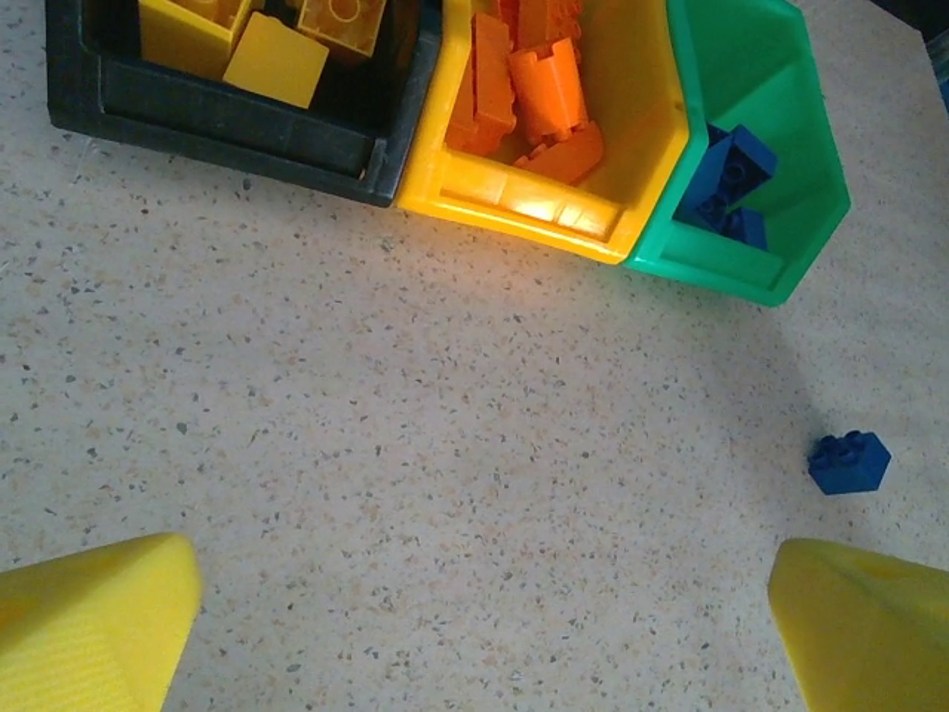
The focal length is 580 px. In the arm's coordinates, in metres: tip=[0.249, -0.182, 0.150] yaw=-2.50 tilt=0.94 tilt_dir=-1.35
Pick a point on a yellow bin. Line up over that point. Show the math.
Yellow bin: at (519, 200)
Where the gripper would land: (298, 565)
Gap right in the image ≈ 0.070 m
Gap up in the image ≈ 0.152 m
Image right, in the arm's axes = (cos(yaw), sin(yaw)) = (cos(-2.50), sin(-2.50)) = (-0.801, -0.598)
Image up, in the arm's axes = (-sin(yaw), cos(yaw)) = (0.598, -0.801)
Move = gap right × image right + gap up × image up = 0.070 × (-0.801, -0.598) + 0.152 × (0.598, -0.801) = (0.035, -0.164) m
Target = tip + move = (0.249, -0.182) + (0.035, -0.164) = (0.284, -0.346) m
Distance to move = √(0.035² + (-0.164)²) = 0.168 m
Lined up before moving (within 0.02 m)? 0.168 ≥ 0.02, so no
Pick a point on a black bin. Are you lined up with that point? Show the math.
Black bin: at (223, 141)
Where the gripper would land: (298, 565)
Gap right in the image ≈ -0.051 m
Gap up in the image ≈ 0.144 m
Image right, in the arm's axes = (cos(yaw), sin(yaw)) = (cos(-2.50), sin(-2.50)) = (-0.801, -0.598)
Image up, in the arm's axes = (-sin(yaw), cos(yaw)) = (0.598, -0.801)
Move = gap right × image right + gap up × image up = -0.051 × (-0.801, -0.598) + 0.144 × (0.598, -0.801) = (0.127, -0.085) m
Target = tip + move = (0.249, -0.182) + (0.127, -0.085) = (0.376, -0.267) m
Distance to move = √(0.127² + (-0.085)²) = 0.153 m
Lined up (within 0.02 m)? 0.153 ≥ 0.02, so no
